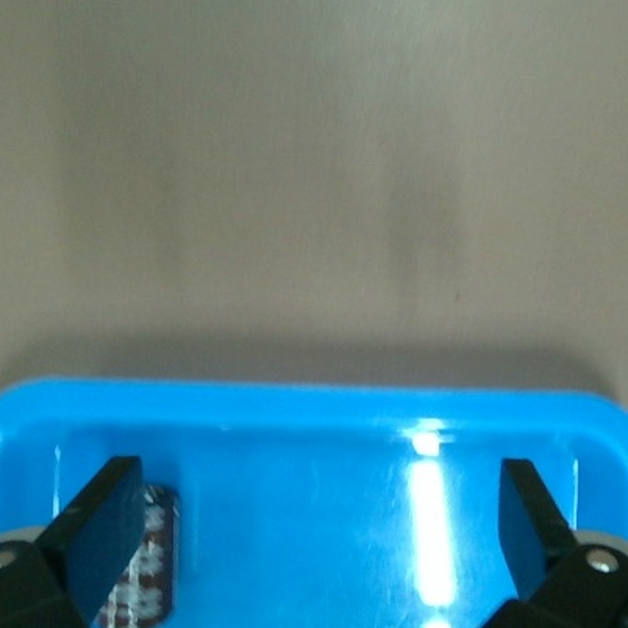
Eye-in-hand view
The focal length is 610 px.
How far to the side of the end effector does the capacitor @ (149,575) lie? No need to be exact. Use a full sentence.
The left-right offset of the capacitor @ (149,575) with respect to the end effector is 7 cm left.
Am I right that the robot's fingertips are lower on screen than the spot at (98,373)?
Yes.
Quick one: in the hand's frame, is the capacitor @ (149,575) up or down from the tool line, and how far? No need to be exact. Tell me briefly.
The gripper should go 6 cm down.
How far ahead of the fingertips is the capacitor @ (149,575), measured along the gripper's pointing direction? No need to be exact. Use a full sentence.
Counting only the direction the gripper points, the capacitor @ (149,575) is ahead of the jaw tips by 5 cm.
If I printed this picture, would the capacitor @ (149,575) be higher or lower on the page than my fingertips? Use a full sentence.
In the picture, the capacitor @ (149,575) appears lower than the fingertips.
